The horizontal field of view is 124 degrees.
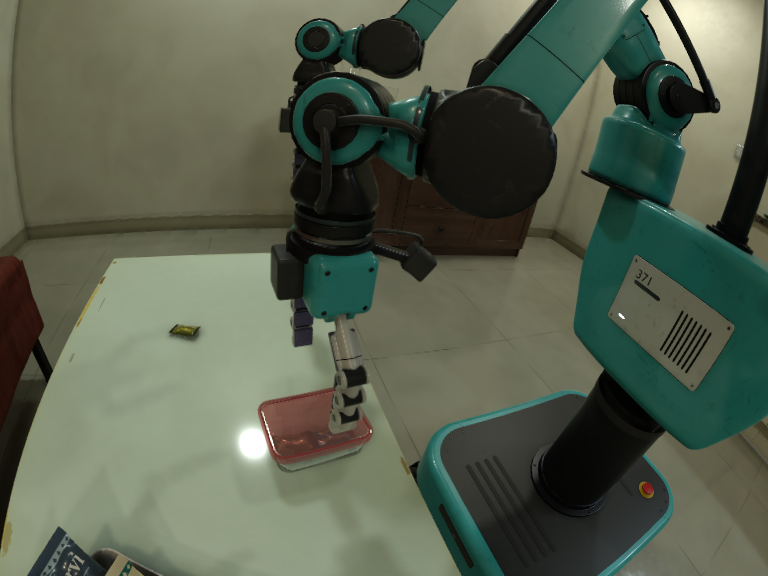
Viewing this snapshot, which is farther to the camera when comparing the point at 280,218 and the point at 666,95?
the point at 280,218

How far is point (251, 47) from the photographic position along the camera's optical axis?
1470 mm

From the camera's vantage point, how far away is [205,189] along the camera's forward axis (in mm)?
1792

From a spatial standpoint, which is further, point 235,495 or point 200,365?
point 200,365

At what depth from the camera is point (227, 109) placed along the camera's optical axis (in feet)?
5.274

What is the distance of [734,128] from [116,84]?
3550 millimetres

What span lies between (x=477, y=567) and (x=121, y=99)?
2.315m

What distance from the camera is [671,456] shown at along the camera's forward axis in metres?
0.917

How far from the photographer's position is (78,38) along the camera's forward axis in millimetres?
1038

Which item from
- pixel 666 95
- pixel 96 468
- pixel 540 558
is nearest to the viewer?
pixel 96 468

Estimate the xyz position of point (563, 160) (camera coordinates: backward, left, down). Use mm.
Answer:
(-2517, -1462, -1039)

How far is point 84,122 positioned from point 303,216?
2.082 meters

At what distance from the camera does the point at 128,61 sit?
4.093 feet

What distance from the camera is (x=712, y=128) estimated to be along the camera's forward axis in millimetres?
1395

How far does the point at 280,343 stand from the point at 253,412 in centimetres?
15.5

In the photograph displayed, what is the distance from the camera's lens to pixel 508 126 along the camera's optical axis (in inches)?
7.06

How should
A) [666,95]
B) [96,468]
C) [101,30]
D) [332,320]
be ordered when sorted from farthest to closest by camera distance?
[101,30]
[666,95]
[96,468]
[332,320]

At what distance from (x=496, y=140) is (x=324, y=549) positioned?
399mm

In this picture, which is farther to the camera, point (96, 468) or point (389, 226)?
point (389, 226)

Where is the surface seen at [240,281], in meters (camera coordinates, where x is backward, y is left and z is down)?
(-0.723, 0.308, -0.014)

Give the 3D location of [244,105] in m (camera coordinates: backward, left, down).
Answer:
(-1.630, 0.746, -0.976)

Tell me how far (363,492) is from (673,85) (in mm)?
677

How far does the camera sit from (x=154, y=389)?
1.415 ft
